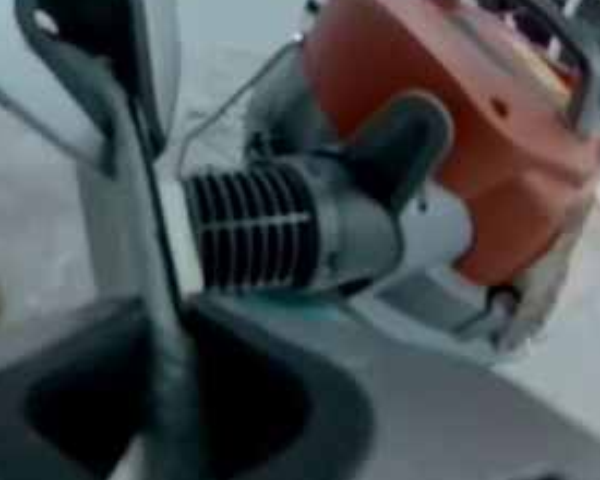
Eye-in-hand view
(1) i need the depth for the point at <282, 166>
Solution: 14 centimeters
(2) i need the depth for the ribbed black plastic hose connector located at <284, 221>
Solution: 13 centimeters
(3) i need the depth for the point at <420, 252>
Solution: 16 centimeters
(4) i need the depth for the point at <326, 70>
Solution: 18 centimeters
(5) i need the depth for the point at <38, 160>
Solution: 46 centimeters
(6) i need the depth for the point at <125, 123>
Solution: 11 centimeters
